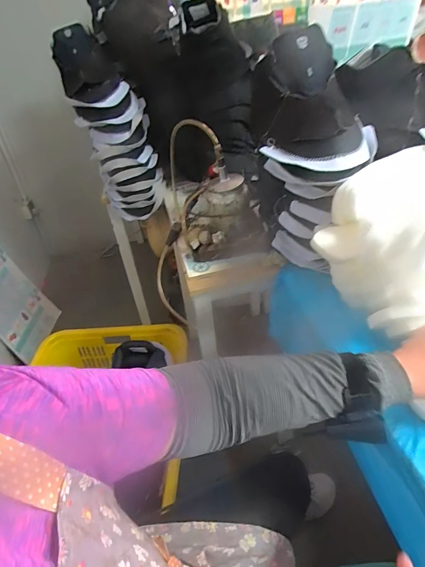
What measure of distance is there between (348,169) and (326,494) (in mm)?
1008

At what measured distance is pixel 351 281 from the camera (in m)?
0.634

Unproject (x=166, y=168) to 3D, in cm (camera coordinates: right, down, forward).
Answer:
(-16.0, -40.5, 118.5)

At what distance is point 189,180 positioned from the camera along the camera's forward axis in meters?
1.221

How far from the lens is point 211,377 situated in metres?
0.392

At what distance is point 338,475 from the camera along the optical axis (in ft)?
3.583

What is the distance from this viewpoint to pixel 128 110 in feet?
3.215

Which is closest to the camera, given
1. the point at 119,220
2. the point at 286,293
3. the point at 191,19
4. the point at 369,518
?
the point at 286,293

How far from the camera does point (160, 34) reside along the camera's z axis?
976mm

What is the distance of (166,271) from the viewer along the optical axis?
83.34 inches

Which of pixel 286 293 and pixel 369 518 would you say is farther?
pixel 369 518

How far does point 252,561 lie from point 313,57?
2.878ft

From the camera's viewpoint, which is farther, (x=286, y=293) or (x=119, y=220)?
(x=119, y=220)

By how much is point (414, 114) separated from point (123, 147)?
789 millimetres

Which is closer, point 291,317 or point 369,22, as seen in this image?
point 291,317

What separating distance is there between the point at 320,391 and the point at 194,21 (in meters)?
0.988

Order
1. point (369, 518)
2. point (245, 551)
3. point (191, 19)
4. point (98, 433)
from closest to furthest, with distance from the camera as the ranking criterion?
point (98, 433)
point (245, 551)
point (191, 19)
point (369, 518)

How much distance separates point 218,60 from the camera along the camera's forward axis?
1.008m

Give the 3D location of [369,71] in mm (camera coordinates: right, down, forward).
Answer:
(310, -418, 667)

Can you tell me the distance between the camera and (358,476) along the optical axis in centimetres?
106.5

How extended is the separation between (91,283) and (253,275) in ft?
5.782

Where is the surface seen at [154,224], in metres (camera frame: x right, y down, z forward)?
(-0.354, -0.359, 2.075)

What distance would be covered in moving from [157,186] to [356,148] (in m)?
0.714
